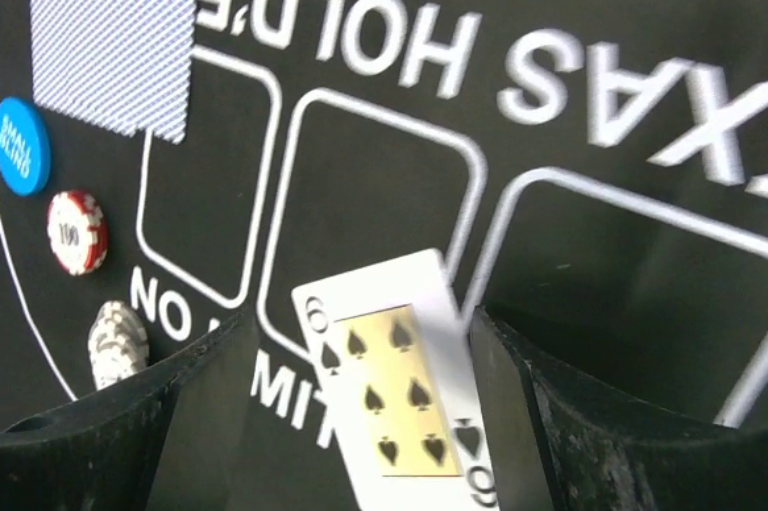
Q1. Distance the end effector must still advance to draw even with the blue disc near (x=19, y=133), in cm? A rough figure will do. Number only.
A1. 14

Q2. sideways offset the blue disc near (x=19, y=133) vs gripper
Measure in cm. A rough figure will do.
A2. 19 left

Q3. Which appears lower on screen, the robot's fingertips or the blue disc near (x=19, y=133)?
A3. The robot's fingertips.

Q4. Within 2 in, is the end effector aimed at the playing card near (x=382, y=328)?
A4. Yes.

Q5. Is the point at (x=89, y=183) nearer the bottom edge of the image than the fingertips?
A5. No.

